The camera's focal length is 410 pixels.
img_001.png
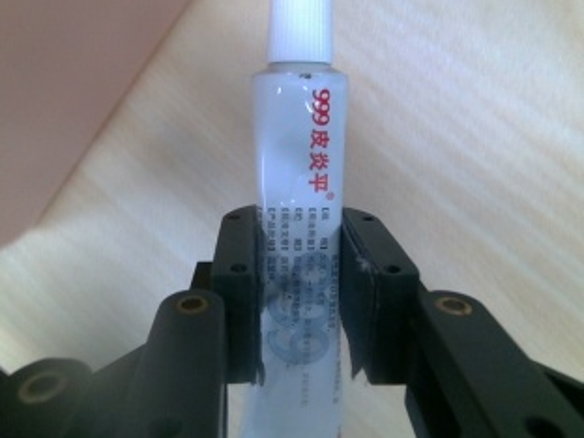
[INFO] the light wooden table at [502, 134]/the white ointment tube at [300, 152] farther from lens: The light wooden table
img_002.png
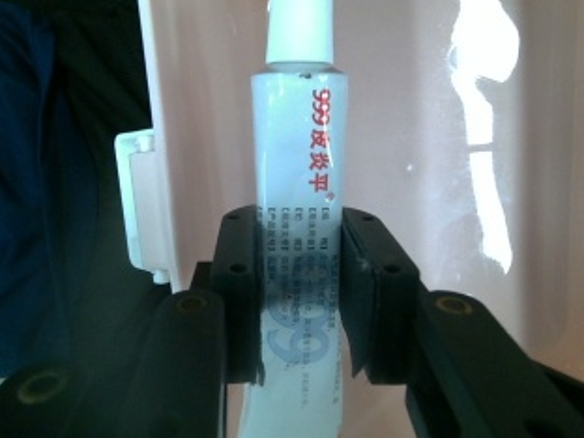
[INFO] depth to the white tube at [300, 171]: 9.4 centimeters
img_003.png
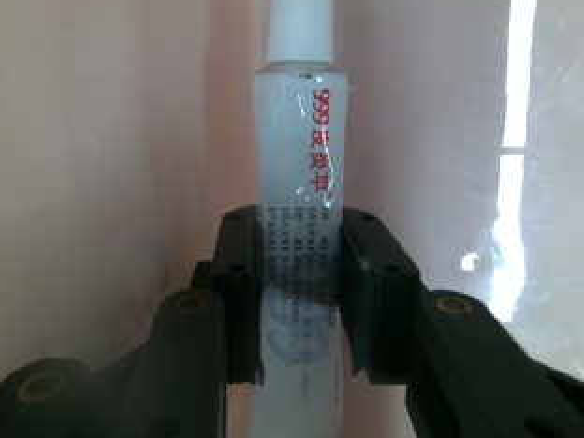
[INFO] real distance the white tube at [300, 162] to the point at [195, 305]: 3.9 centimeters
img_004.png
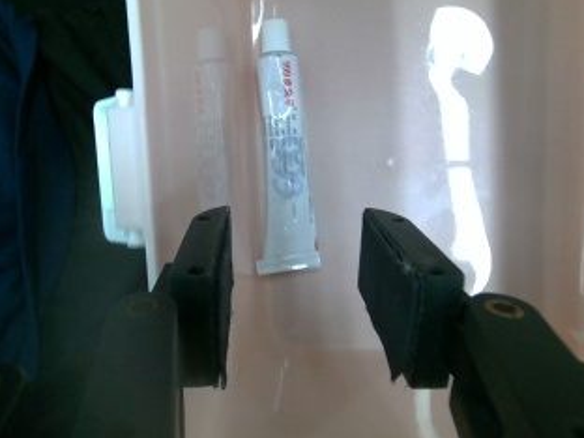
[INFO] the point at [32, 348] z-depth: 31.4 centimeters
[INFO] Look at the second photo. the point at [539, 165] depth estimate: 20.6 centimeters
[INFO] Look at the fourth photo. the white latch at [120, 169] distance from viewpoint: 10.3 centimeters
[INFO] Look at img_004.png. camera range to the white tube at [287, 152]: 20.7 centimeters
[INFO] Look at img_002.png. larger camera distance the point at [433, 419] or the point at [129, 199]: The point at [129, 199]
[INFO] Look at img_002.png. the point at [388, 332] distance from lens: 7.7 centimeters
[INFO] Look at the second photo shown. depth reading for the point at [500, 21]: 19.7 centimeters
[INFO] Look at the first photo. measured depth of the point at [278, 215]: 9.4 centimeters
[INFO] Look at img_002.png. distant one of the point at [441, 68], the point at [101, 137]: The point at [101, 137]
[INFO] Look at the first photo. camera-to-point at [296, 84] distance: 8.7 centimeters
